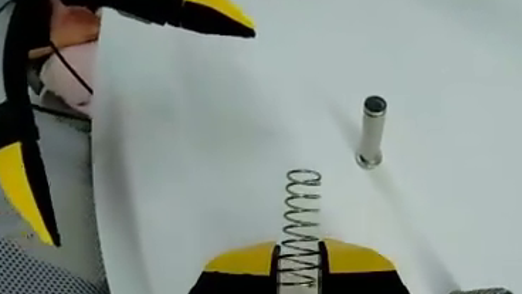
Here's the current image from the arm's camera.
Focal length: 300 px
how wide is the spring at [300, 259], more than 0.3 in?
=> yes
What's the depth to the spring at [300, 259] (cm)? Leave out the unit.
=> 11.8
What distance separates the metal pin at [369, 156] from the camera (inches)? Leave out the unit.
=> 7.1
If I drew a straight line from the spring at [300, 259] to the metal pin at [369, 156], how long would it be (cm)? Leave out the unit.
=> 8.5
